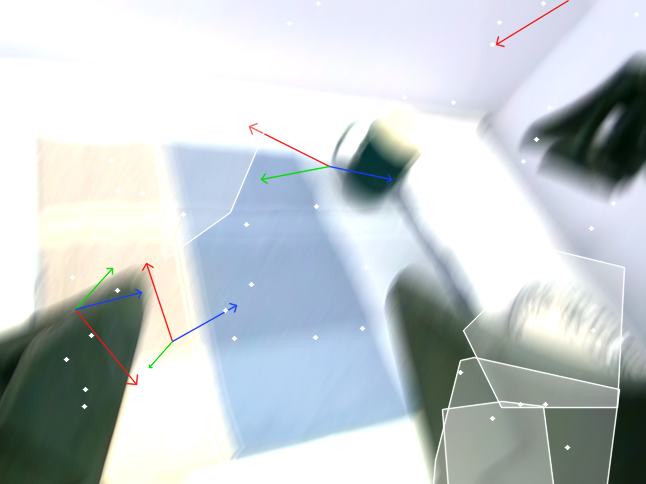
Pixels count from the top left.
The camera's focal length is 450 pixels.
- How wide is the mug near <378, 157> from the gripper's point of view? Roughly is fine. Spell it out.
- eleven centimetres
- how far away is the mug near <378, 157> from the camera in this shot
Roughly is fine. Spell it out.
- sixty centimetres
